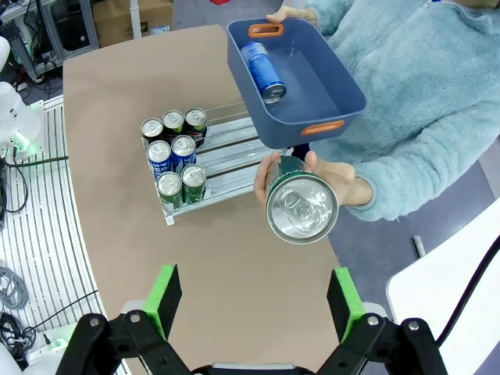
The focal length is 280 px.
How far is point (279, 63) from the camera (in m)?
0.568
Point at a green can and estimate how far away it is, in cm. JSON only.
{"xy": [193, 175], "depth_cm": 56.6}
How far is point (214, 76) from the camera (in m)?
0.836
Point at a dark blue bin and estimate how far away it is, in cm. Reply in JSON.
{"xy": [323, 98], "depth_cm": 55.4}
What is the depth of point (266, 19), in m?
0.512
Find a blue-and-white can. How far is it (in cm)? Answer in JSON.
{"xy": [183, 144], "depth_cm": 58.2}
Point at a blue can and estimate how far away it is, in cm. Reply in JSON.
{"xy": [271, 87], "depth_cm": 47.8}
